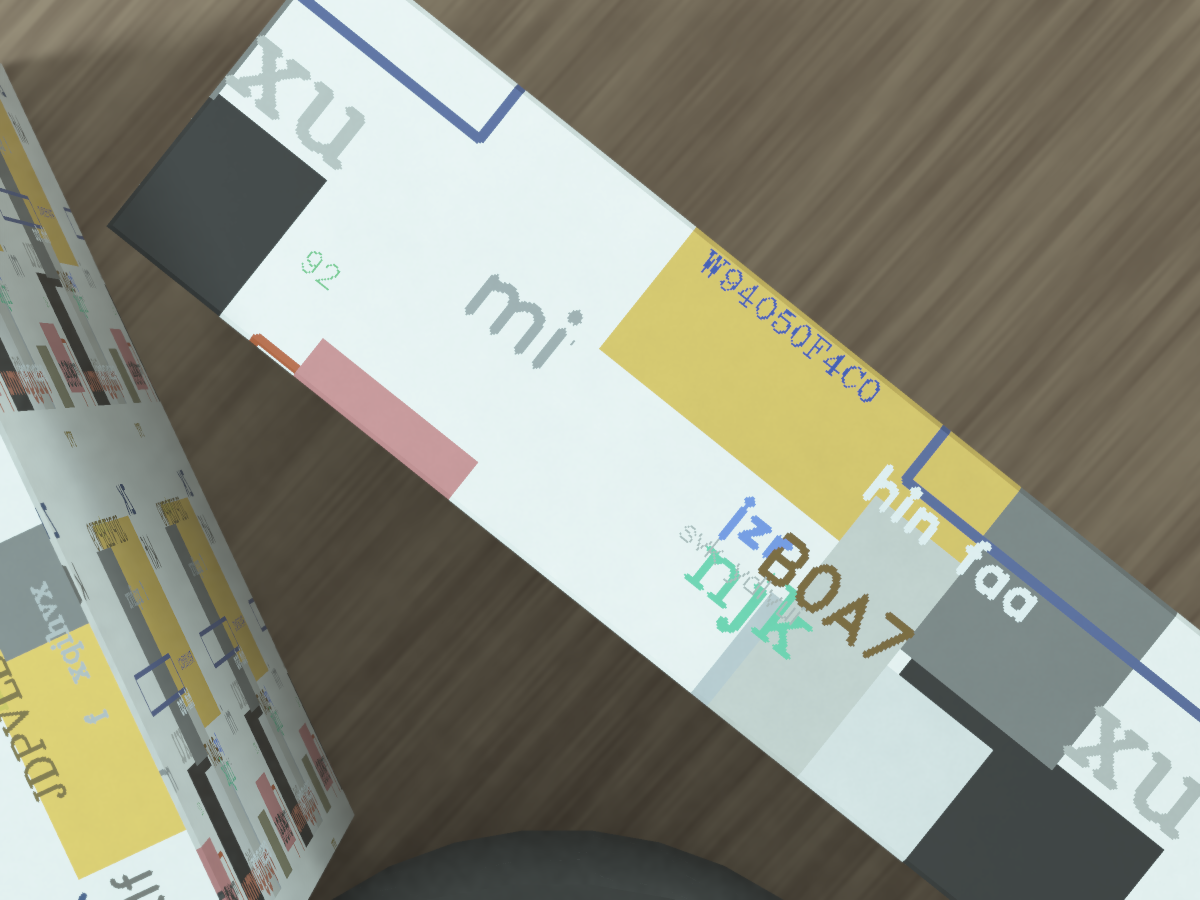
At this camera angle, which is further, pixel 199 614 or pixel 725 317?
pixel 199 614

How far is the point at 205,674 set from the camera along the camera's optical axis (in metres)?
0.62

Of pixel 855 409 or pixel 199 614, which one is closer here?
pixel 855 409

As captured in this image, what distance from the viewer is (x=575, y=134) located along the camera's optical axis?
57.3 cm

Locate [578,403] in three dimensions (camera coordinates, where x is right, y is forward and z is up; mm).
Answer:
(-3, 573, 8)

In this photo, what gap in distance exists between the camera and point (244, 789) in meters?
0.60

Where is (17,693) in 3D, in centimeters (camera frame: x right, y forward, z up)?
(-8.8, 53.5, -3.7)

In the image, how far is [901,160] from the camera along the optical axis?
0.73 metres

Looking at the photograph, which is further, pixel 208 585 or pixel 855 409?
pixel 208 585

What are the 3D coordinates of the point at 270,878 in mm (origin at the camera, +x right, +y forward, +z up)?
(-55, 588, -71)

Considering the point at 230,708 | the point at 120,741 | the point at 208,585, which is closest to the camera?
the point at 120,741

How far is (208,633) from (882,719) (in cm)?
13.9

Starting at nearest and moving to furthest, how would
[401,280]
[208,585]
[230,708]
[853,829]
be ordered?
[401,280], [230,708], [208,585], [853,829]

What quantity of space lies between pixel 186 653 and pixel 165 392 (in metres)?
0.13

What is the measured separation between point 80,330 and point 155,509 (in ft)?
0.13

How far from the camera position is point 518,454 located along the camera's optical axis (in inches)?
22.58

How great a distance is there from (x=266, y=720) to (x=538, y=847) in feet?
0.22

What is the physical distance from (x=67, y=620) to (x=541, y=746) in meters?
0.22

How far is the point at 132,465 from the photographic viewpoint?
0.65 metres

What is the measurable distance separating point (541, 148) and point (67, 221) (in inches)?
7.00

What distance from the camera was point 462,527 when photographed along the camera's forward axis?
73.6cm

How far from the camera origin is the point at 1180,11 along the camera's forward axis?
28.86 inches

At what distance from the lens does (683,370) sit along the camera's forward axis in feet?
1.88
